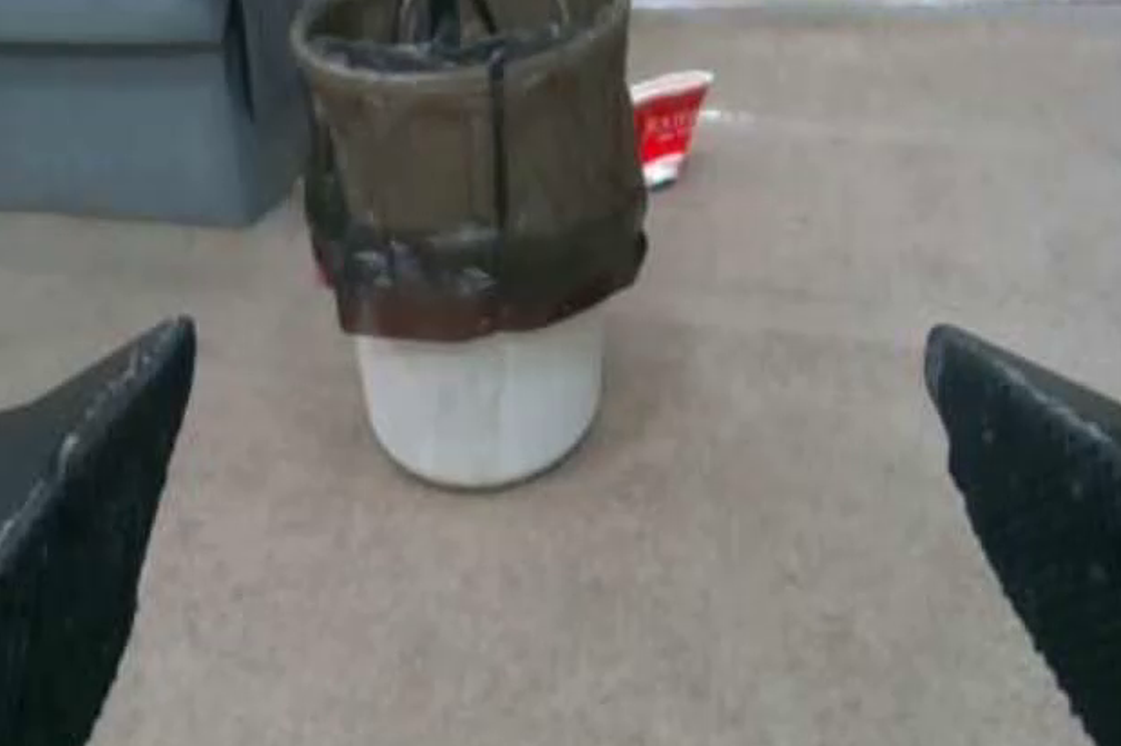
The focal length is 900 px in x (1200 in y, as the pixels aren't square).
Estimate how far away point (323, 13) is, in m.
0.658
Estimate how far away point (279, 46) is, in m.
0.958
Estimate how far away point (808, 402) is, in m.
0.705
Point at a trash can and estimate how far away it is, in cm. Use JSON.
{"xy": [475, 194], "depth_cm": 55.3}
